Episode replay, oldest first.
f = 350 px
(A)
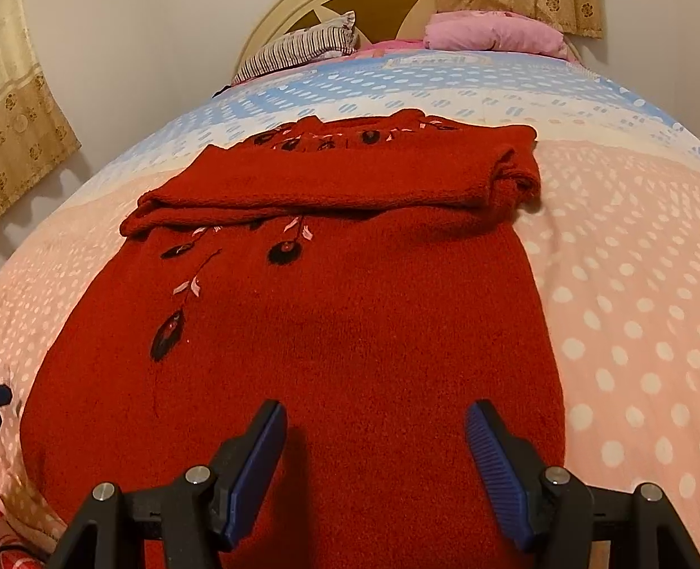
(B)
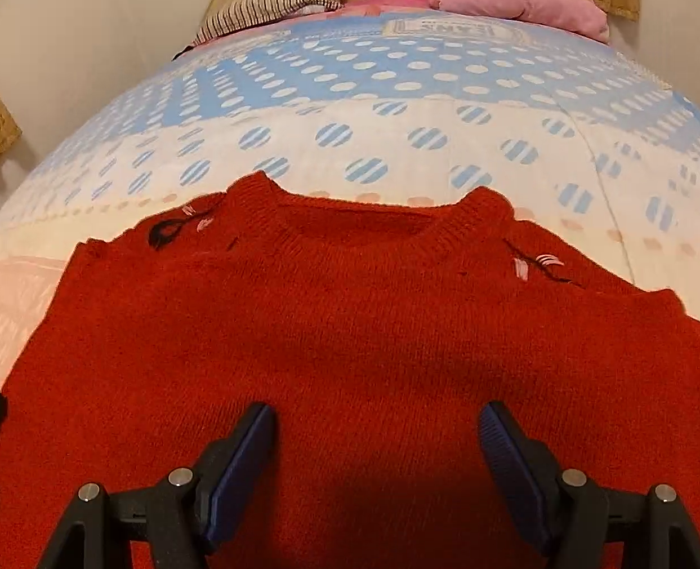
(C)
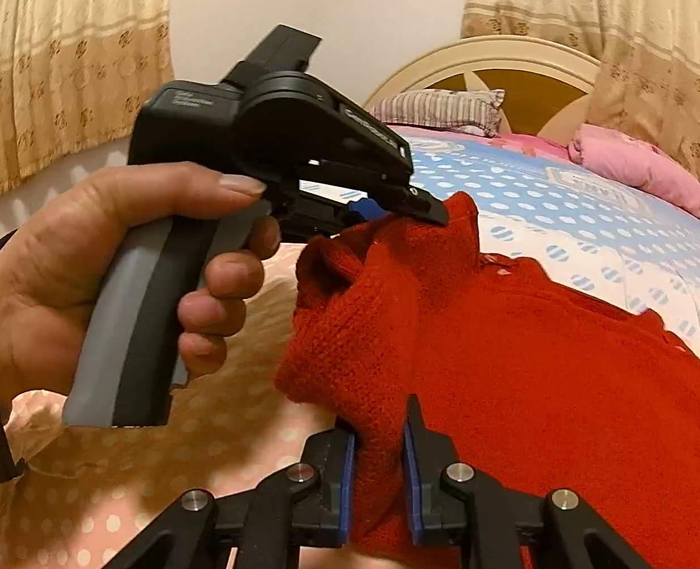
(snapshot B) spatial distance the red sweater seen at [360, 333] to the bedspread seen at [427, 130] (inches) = 7.4
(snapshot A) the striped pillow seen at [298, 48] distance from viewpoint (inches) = 53.6
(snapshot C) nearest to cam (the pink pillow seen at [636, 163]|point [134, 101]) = pink pillow seen at [636, 163]
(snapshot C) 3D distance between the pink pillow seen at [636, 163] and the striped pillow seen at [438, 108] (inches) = 33.7
